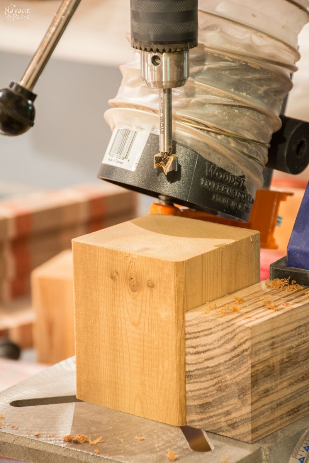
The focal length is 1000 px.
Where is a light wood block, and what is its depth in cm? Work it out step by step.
Pixel: (150, 306)
Opposite edges: (98, 402), (194, 220)
Apparent size = sqrt((194 - 98)^2 + (402 - 220)^2) = 206 px
Actual size ≈ 13.5 cm
Distance = focal length * actual size / apparent size = 1000 * 13.5 / 206 = 65.5 cm
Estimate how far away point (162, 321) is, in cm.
63.6
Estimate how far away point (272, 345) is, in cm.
62.8
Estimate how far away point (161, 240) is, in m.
0.661
